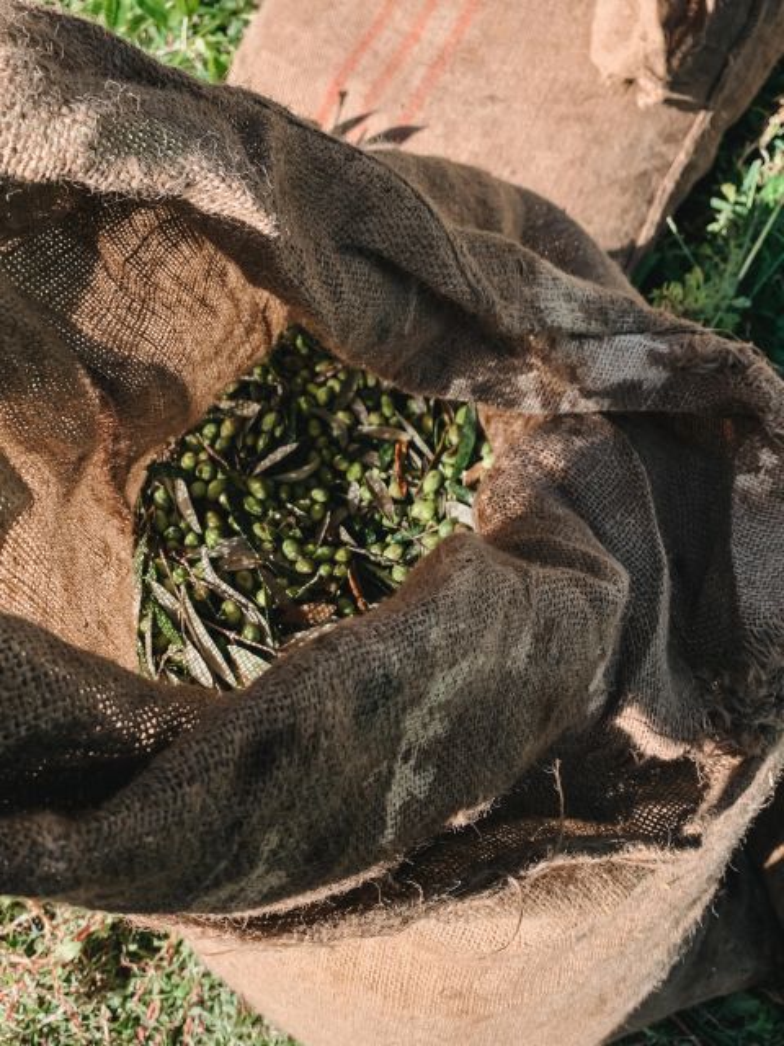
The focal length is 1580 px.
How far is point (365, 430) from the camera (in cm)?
139.0
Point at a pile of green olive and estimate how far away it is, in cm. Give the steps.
Location: (293, 512)
Edges: (139, 636), (440, 401)
Apparent size = √((440 − 139)² + (636 − 401)²) = 382 px
True size ≈ 33.0 cm
Depth = focal length × true size / apparent size = 1580 × 33.0 / 382 = 136.5 cm
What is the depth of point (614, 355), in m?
1.24
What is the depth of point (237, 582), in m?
1.33
